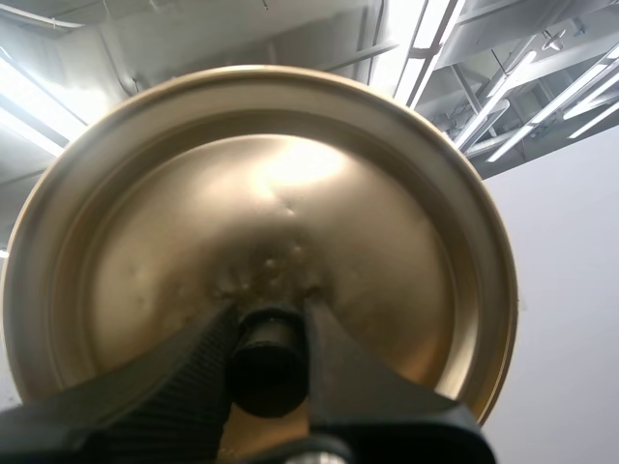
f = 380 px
distance camera to the spot at pixel (394, 79) = 235cm
closer to viewer the spot at pixel (322, 43) vs the spot at pixel (586, 92) = the spot at pixel (322, 43)
the spot at pixel (507, 61) z-depth = 319cm
the spot at pixel (586, 20) depth (from camera) = 282cm
camera-to-spot at pixel (494, 429) distance = 44cm
camera range to the spot at pixel (247, 46) = 180cm
distance the spot at pixel (494, 429) to the spot at pixel (247, 46) = 185cm
